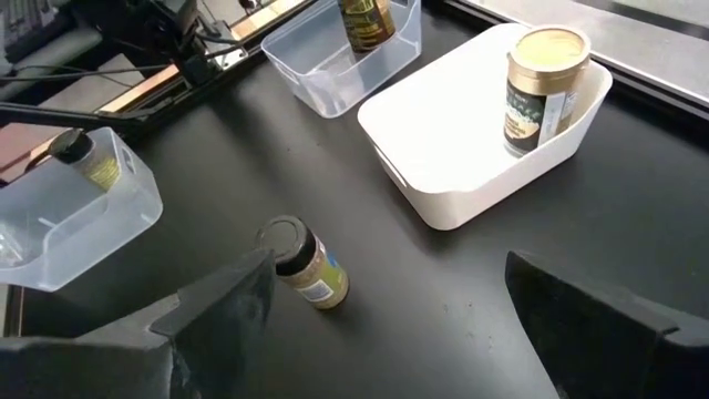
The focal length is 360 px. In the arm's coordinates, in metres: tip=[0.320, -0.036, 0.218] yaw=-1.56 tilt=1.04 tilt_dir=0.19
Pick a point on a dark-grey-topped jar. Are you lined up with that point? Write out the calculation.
Dark-grey-topped jar: pixel (299, 264)
Going straight down, the gripper lands at: (457, 391)
Offset right in the image ≈ -0.095 m
Offset up in the image ≈ 0.075 m
Image right, in the arm's axes = (cos(yaw), sin(yaw)) = (cos(-1.56), sin(-1.56)) = (0.011, -1.000)
Image up, in the arm's axes = (-sin(yaw), cos(yaw)) = (1.000, 0.011)
Move = offset right × image right + offset up × image up = -0.095 × (0.011, -1.000) + 0.075 × (1.000, 0.011) = (0.074, 0.096) m
Goal = tip + move = (0.320, -0.036) + (0.074, 0.096) = (0.394, 0.060) m
Distance to move = √(0.074² + 0.096²) = 0.121 m
Lined up (within 0.02 m)? 0.121 ≥ 0.02, so no
